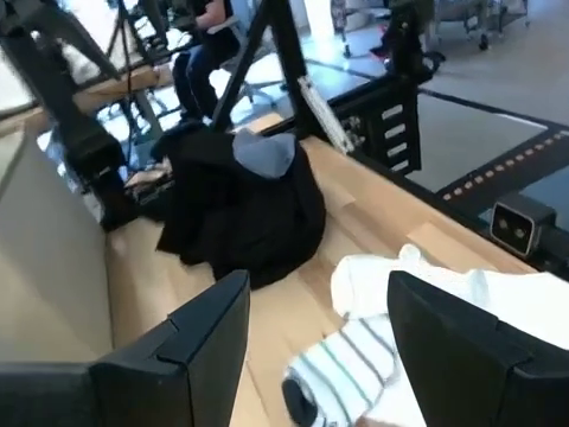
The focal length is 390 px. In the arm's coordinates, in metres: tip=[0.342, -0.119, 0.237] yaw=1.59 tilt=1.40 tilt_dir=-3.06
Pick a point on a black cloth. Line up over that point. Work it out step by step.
Black cloth: at (244, 224)
Where the gripper would land: below the image
Offset right in the image ~ -0.101 m
Offset up in the image ~ 0.281 m
Image right, in the arm's axes = (cos(yaw), sin(yaw)) = (cos(1.59), sin(1.59)) = (-0.019, 1.000)
Image up, in the arm's axes = (-sin(yaw), cos(yaw)) = (-1.000, -0.019)
Move = offset right * image right + offset up * image up = -0.101 * (-0.019, 1.000) + 0.281 * (-1.000, -0.019) = (-0.279, -0.106) m
New position = tip + move = (0.342, -0.119) + (-0.279, -0.106) = (0.063, -0.225) m
Distance to move = sqrt((-0.279)**2 + (-0.106)**2) = 0.298 m
Already lined up (within 0.02 m)? 0.298 >= 0.02, so no
